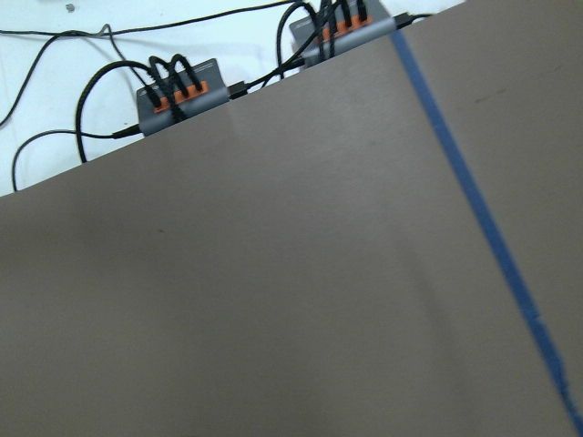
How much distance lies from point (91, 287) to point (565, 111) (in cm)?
36.6

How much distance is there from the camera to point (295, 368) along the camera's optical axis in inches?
11.11

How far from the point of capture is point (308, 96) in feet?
1.093

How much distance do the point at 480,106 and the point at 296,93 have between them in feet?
0.454

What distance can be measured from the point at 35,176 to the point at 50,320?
0.713 ft

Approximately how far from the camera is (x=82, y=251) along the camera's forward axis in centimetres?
31.7

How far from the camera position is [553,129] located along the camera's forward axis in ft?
0.966

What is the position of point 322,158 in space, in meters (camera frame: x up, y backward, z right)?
(0.044, -0.318, 0.022)

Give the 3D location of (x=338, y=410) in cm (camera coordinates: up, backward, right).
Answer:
(-12.7, -27.6, 3.0)

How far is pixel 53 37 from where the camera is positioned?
504 mm

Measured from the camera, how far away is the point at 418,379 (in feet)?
0.895

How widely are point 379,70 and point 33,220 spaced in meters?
0.297

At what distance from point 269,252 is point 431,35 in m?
0.213

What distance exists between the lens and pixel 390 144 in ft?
1.020

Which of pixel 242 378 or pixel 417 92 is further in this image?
pixel 417 92

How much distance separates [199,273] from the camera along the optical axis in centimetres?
30.2

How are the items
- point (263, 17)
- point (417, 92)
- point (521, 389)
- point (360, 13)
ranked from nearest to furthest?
1. point (521, 389)
2. point (417, 92)
3. point (360, 13)
4. point (263, 17)

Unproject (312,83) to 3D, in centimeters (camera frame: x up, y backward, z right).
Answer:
(10.7, -33.6, 1.6)

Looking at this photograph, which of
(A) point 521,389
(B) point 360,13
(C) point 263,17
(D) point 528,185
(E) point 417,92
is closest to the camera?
(A) point 521,389

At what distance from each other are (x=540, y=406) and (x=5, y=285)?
380 mm

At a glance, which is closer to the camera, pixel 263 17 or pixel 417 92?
pixel 417 92

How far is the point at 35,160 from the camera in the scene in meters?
0.464

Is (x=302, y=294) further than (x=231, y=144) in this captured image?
No
